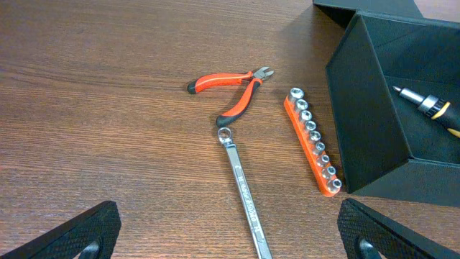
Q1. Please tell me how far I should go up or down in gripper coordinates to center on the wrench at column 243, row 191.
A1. down: 2.8 inches

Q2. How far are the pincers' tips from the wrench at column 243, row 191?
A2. approx 4.7 inches

